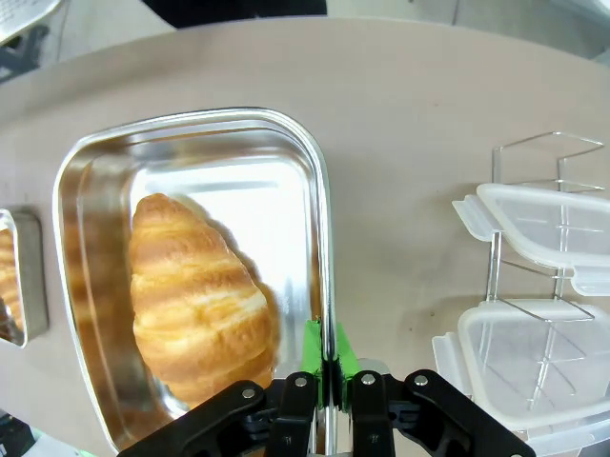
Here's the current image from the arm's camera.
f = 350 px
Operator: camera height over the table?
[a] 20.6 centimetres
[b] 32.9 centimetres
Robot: [b] 32.9 centimetres
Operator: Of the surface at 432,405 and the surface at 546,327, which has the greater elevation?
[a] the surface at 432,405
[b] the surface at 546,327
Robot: [a] the surface at 432,405
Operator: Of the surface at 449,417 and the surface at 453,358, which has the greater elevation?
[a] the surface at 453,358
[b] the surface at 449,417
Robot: [b] the surface at 449,417
